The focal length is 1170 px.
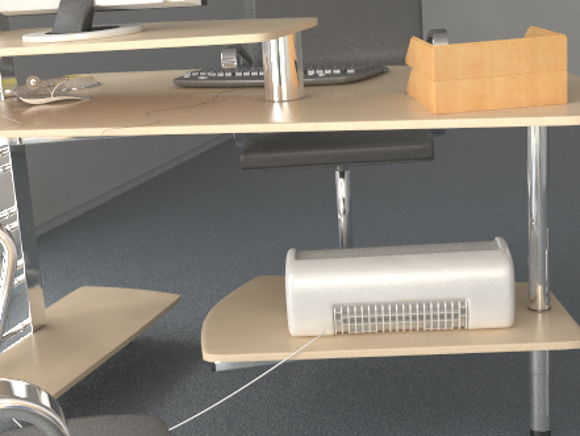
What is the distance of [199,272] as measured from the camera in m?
3.88

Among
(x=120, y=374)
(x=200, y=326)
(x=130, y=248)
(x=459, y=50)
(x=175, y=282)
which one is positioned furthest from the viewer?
(x=130, y=248)

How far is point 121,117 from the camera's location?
2.29 m

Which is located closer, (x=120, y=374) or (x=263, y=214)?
(x=120, y=374)

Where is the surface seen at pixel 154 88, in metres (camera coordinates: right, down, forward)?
(-0.32, -0.30, 2.73)

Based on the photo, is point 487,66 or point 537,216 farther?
point 537,216

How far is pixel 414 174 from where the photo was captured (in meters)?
5.21

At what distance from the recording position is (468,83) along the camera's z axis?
2.03m

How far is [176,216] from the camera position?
472cm

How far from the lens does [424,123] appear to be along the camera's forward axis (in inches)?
78.5

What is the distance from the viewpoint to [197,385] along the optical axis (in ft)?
9.41

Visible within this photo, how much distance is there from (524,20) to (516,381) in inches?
155

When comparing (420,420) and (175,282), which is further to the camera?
(175,282)

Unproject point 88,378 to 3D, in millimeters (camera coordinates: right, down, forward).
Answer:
(-516, 412, 2954)

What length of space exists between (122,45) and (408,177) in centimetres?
316

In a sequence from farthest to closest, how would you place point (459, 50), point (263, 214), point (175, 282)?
point (263, 214)
point (175, 282)
point (459, 50)

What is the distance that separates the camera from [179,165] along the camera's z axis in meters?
5.84

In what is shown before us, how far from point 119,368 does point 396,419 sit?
80 cm

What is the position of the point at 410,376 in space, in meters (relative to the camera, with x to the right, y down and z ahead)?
(0.29, 0.38, 2.85)

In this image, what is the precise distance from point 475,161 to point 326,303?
3.26 meters

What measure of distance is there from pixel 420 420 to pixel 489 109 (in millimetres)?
832

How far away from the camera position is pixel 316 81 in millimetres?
2537

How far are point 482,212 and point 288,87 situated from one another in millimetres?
2230
